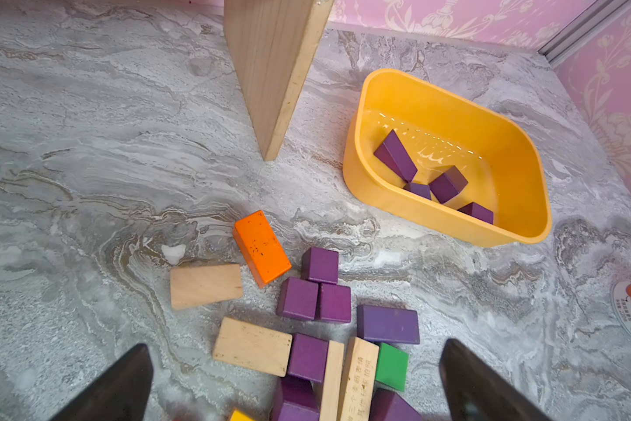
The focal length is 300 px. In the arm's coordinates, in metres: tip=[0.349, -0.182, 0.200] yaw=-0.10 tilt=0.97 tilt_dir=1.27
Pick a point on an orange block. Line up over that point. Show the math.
Orange block: pixel (261, 248)
Going straight down, the gripper lands at: (239, 351)
Gap right in the picture ≈ 0.013 m
Gap up in the picture ≈ 0.079 m
Picture right, in the arm's axes = (cos(yaw), sin(yaw)) = (cos(-0.10), sin(-0.10)) = (0.995, -0.100)
Picture up, in the arm's axes = (-sin(yaw), cos(yaw)) = (0.100, 0.995)
Move = gap right × picture right + gap up × picture up = 0.013 × (0.995, -0.100) + 0.079 × (0.100, 0.995) = (0.021, 0.077) m
New position = tip + move = (0.349, -0.182) + (0.021, 0.077) = (0.370, -0.105) m
Distance to move = √(0.021² + 0.077²) = 0.080 m
Already lined up (within 0.02 m)? 0.080 ≥ 0.02, so no
